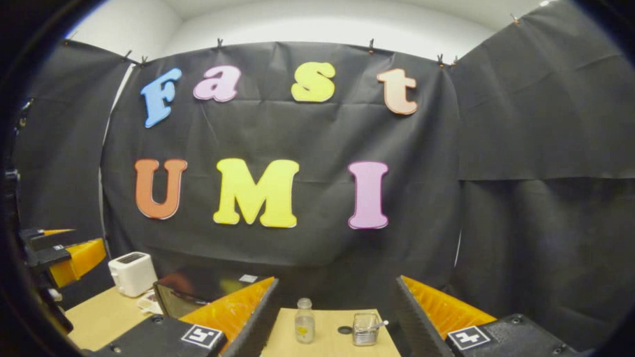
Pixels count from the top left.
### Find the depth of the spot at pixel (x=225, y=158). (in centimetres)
The camera is 88.3 centimetres from the spot at pixel (x=225, y=158).

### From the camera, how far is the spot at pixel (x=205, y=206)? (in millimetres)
Looks like 834 millimetres.

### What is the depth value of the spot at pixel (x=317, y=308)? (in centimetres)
The camera is 82.2 centimetres from the spot at pixel (x=317, y=308).

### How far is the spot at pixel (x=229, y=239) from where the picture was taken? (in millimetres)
Looks like 850 millimetres.

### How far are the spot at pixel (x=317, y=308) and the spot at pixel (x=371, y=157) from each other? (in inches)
About 30.4 inches, straight-line.

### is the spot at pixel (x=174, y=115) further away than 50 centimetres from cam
yep

